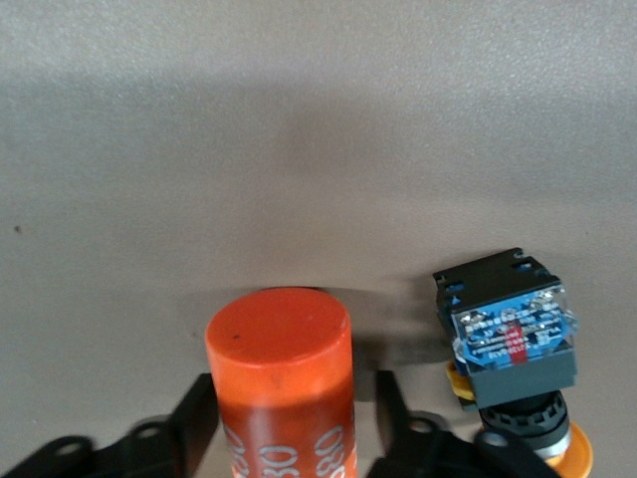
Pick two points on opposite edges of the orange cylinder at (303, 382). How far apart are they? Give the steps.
Real span ≈ 4.3 cm
Edges: (214, 386), (354, 381)
Apparent span = √((354 - 214)² + (386 - 381)²) = 140 px
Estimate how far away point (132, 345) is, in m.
0.157
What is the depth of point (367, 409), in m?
0.165
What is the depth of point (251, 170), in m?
0.130
